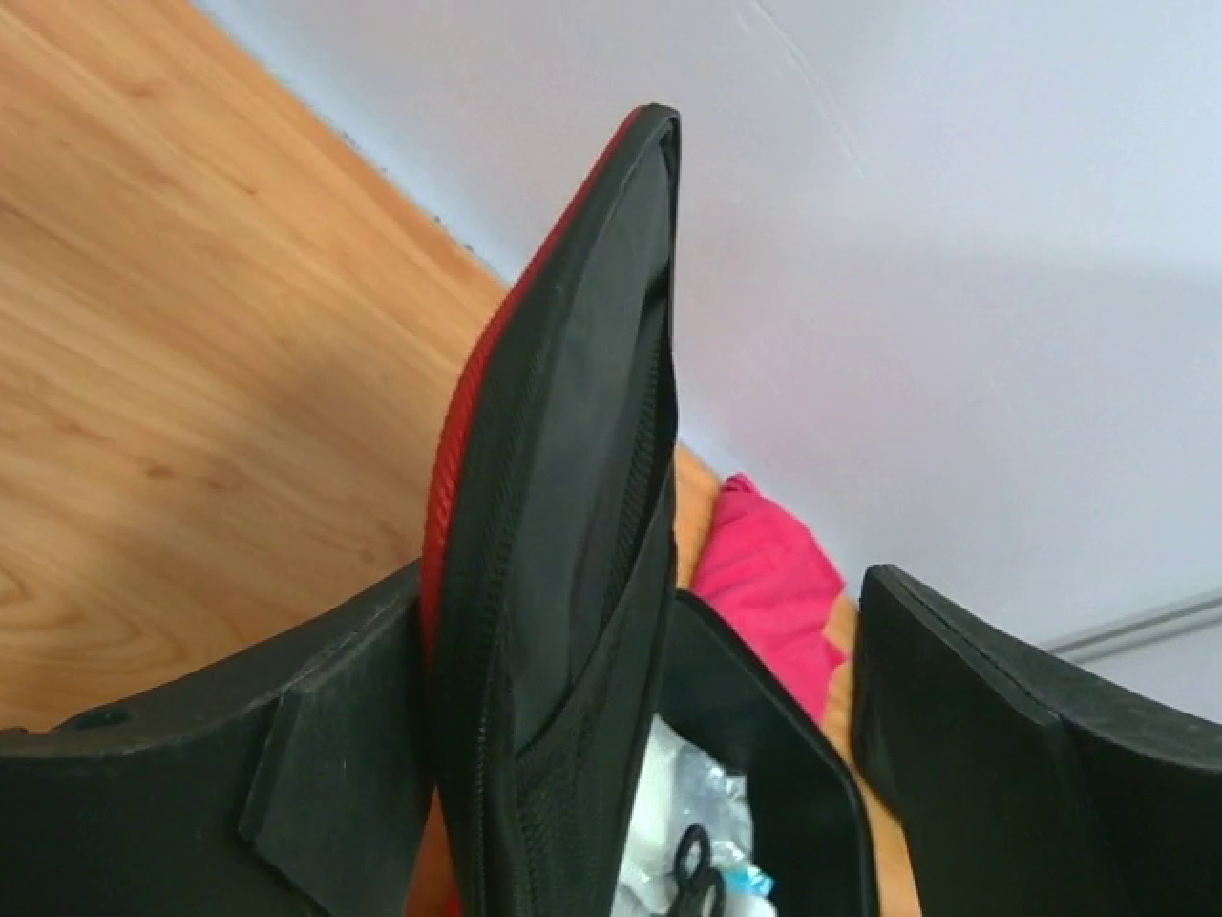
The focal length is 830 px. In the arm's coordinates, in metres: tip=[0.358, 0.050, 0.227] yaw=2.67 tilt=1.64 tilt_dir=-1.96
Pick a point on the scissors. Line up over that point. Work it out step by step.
Scissors: at (699, 883)
Where the gripper would land: (88, 846)
Gap right in the image ≈ 0.258 m
Gap up in the image ≈ 0.056 m (measured in the arm's xy plane; from this camera angle, the point appears below the landing spot)
Image right, in the arm's axes = (cos(yaw), sin(yaw)) = (cos(2.67), sin(2.67)) = (-0.891, 0.454)
Image up, in the arm's axes = (-sin(yaw), cos(yaw)) = (-0.454, -0.891)
Move = gap right * image right + gap up * image up = 0.258 * (-0.891, 0.454) + 0.056 * (-0.454, -0.891) = (-0.255, 0.067) m
New position = tip + move = (0.358, 0.050) + (-0.255, 0.067) = (0.103, 0.117) m
Distance to move = sqrt((-0.255)^2 + 0.067^2) = 0.264 m
Lined up before moving (within 0.02 m)? 0.264 >= 0.02, so no
